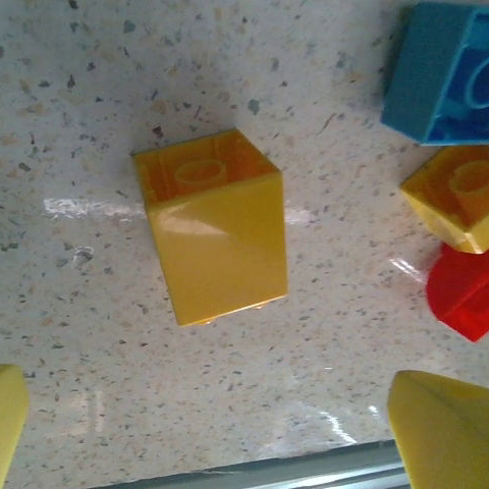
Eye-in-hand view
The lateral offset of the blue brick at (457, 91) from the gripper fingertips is 6.3 centimetres right.
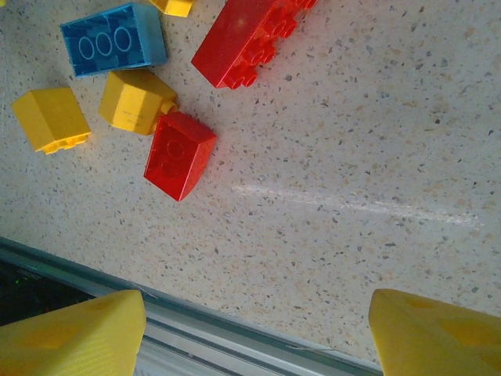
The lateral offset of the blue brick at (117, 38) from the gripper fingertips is 8.1 centimetres left.
